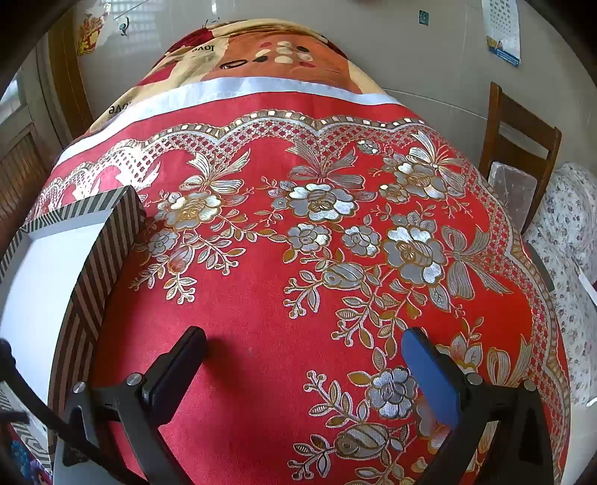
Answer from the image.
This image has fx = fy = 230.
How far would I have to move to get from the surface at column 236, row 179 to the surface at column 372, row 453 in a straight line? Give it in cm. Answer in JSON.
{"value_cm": 22.2}
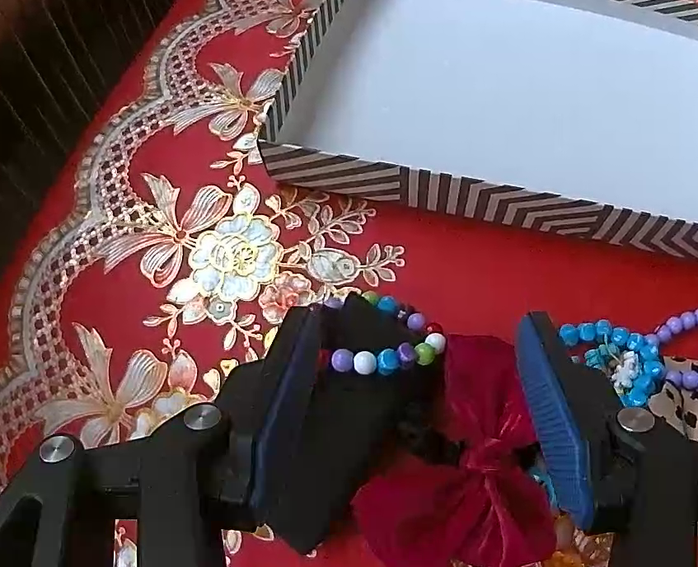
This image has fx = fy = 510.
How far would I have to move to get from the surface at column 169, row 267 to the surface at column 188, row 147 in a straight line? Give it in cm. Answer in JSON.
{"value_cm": 8.4}
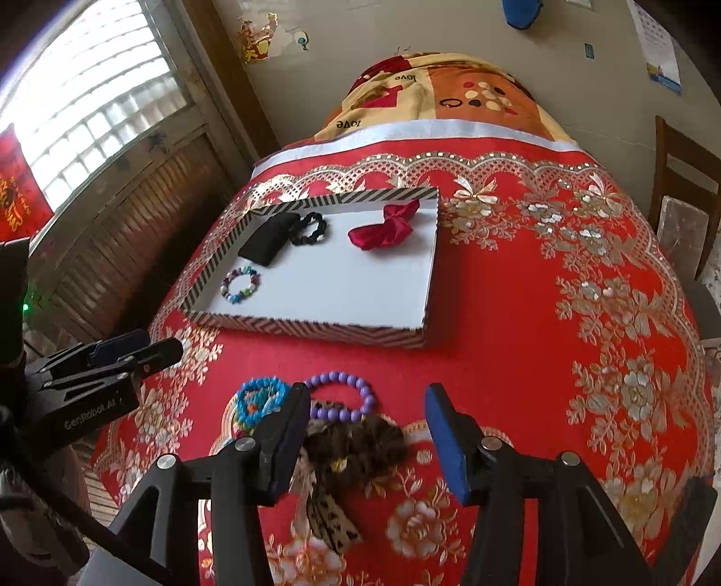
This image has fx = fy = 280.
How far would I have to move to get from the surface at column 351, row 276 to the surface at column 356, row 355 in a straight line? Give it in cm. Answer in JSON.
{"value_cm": 10.2}
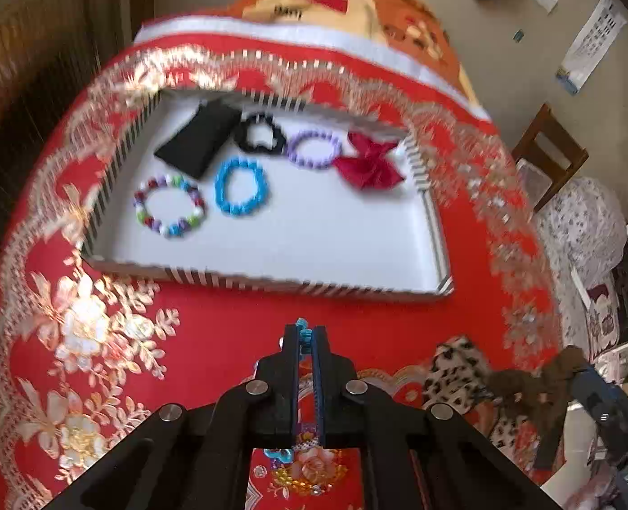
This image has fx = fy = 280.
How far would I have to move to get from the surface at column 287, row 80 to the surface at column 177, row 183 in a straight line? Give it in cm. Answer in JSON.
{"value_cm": 22.4}
